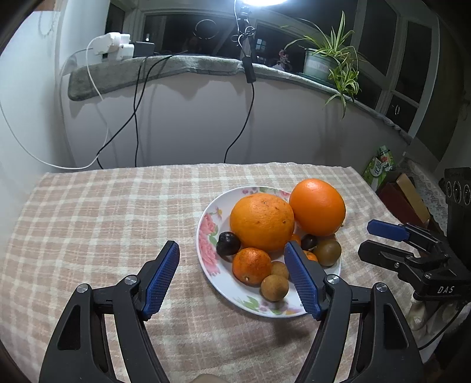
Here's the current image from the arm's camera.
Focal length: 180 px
Seen from the wrist camera, is moving the checked pink-and-cream cloth seen at <92, 228> toward the small dark round fruit seen at <228, 245> a move to the right or to the left? Answer: Right
Relative to the small dark round fruit seen at <228, 245>, is the potted plant up or down in the image? Answer: Up
would the floral white plate seen at <215, 218> travel farther from the camera or closer to it on its way to the potted plant? Answer: Farther
In the picture, would the potted plant be moved right or left to get to the floral white plate seen at <215, 218>? Answer: Left
